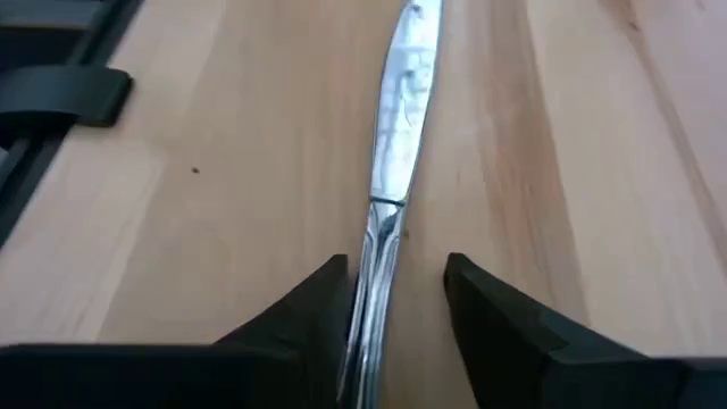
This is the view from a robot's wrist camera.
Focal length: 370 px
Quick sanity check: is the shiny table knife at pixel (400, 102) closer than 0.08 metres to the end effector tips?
yes
